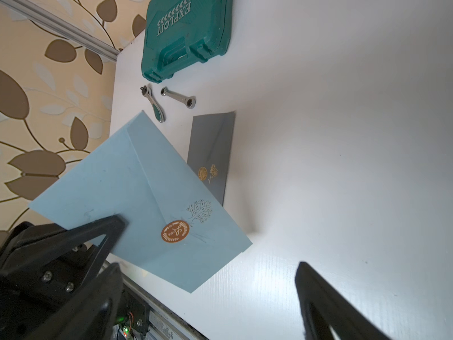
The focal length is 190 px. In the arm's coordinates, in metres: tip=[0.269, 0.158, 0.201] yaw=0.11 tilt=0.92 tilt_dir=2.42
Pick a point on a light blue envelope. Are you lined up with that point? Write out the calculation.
Light blue envelope: pixel (134, 178)
Where the gripper would land, going straight down: (310, 231)
Error right in the picture: about -0.088 m
Error up in the picture: about 0.051 m
Picture right, in the arm's axes = (cos(yaw), sin(yaw)) = (cos(0.11), sin(0.11)) = (0.994, 0.110)
Picture up, in the arm's axes = (-sin(yaw), cos(yaw)) = (-0.110, 0.994)
Move = error right * picture right + error up * picture up = -0.088 * (0.994, 0.110) + 0.051 * (-0.110, 0.994) = (-0.093, 0.041) m
New position = tip + move = (0.269, 0.158) + (-0.093, 0.041) = (0.176, 0.199) m
Length of the move = sqrt((-0.093)^2 + 0.041^2) = 0.102 m
Lined up (within 0.02 m)? 0.102 >= 0.02, so no
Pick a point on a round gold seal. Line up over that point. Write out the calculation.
Round gold seal: pixel (204, 171)
Where the gripper would land, going straight down: (310, 231)
Error right in the picture: about -0.177 m
Error up in the picture: about 0.086 m
Picture right, in the arm's axes = (cos(yaw), sin(yaw)) = (cos(0.11), sin(0.11)) = (0.994, 0.110)
Picture up, in the arm's axes = (-sin(yaw), cos(yaw)) = (-0.110, 0.994)
Move = error right * picture right + error up * picture up = -0.177 * (0.994, 0.110) + 0.086 * (-0.110, 0.994) = (-0.185, 0.066) m
New position = tip + move = (0.269, 0.158) + (-0.185, 0.066) = (0.084, 0.224) m
Length of the move = sqrt((-0.185)^2 + 0.066^2) = 0.196 m
Lined up already (within 0.02 m)? 0.196 >= 0.02, so no
